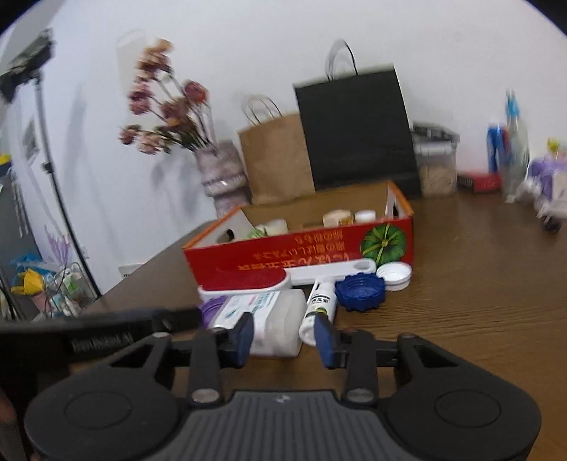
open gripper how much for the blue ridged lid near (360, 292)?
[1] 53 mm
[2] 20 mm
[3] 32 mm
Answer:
1
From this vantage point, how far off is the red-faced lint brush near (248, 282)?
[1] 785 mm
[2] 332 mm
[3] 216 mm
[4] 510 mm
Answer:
2
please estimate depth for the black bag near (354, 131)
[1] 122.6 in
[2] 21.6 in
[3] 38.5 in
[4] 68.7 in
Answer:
2
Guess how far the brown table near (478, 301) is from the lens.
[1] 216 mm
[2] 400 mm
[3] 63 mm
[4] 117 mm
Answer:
1
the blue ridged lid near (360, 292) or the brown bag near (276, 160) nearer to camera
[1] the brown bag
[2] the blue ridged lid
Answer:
2
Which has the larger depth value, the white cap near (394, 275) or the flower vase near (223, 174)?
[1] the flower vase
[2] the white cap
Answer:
1
